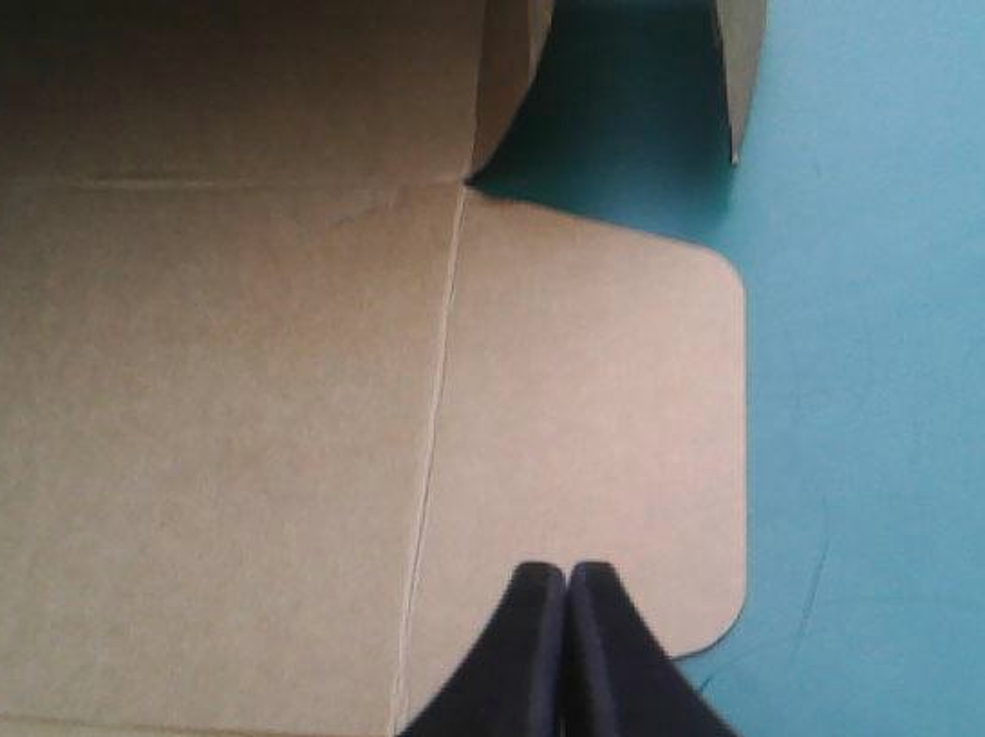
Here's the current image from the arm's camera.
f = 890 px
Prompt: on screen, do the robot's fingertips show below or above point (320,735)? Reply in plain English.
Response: In the image, the robot's fingertips are above point (320,735).

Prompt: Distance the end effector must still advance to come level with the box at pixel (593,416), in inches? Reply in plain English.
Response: The approach-axis offset between the TCP and the box at pixel (593,416) is 6.1 inches.

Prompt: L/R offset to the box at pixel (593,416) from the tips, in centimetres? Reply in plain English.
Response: Centering the tool tip on the box at pixel (593,416) calls for a sideways translation of 1.0 centimetres right.

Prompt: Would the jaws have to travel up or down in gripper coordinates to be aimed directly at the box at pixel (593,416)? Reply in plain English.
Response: In the tool frame, the vertical direction toward the box at pixel (593,416) is down.

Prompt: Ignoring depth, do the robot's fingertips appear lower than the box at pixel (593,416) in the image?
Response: Yes.

